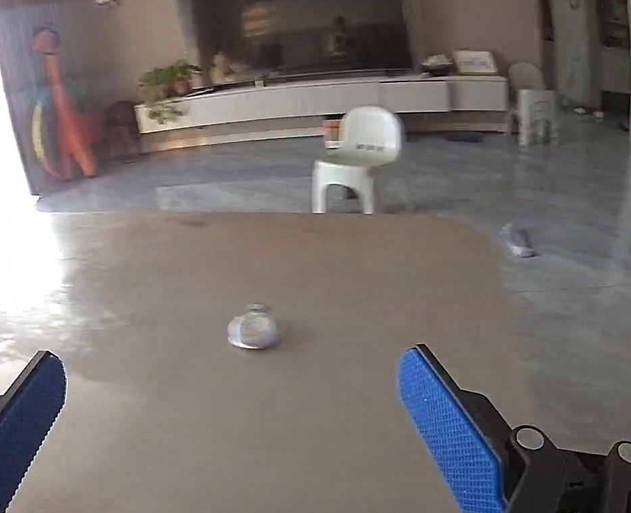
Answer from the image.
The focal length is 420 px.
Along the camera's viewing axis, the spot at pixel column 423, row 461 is 0.3 metres out.
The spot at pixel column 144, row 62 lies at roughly 2.8 metres from the camera.
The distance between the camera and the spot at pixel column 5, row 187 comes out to 2.7 metres.
